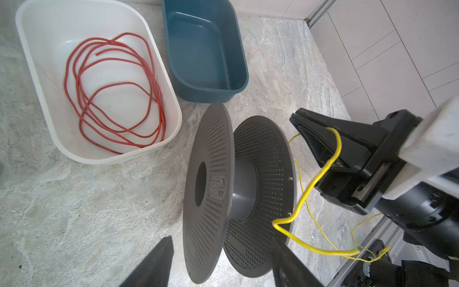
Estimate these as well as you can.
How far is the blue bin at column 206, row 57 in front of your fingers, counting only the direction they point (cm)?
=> 38.4 centimetres
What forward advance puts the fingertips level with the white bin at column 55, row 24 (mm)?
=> 249 millimetres
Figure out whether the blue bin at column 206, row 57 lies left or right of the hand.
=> left
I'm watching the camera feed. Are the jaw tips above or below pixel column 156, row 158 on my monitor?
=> below
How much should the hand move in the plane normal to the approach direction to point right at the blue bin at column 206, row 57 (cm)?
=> 3.2 centimetres left, 10.8 centimetres up
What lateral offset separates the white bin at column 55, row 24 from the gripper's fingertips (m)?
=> 0.255 metres left
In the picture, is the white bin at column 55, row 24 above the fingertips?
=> yes
